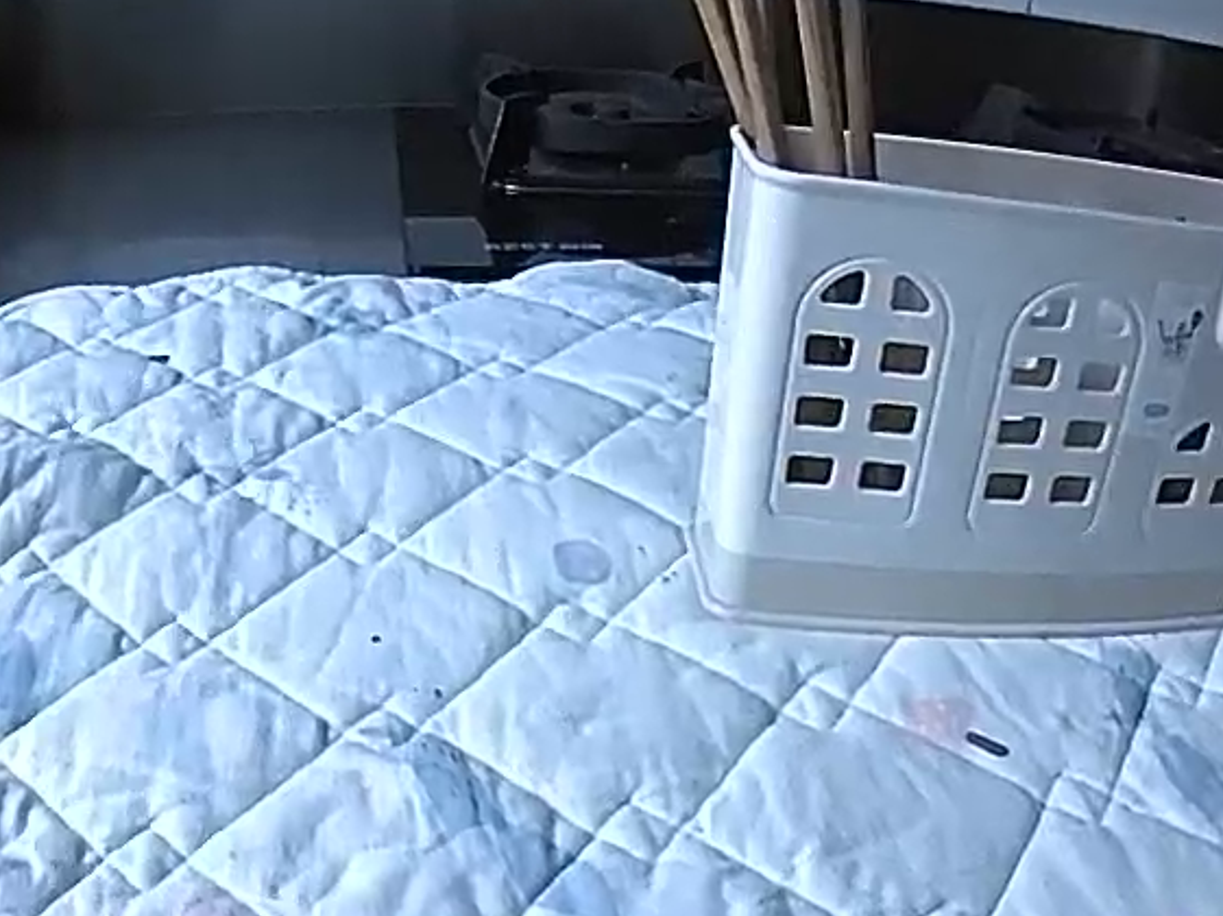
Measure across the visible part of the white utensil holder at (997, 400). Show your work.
True size ≈ 15.6 cm
Edges: (982, 629), (1030, 154)
Apparent size = √((1030 - 982)² + (629 - 154)²) = 477 px
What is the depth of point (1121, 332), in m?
0.379
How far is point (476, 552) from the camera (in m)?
0.445
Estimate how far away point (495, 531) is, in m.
0.454
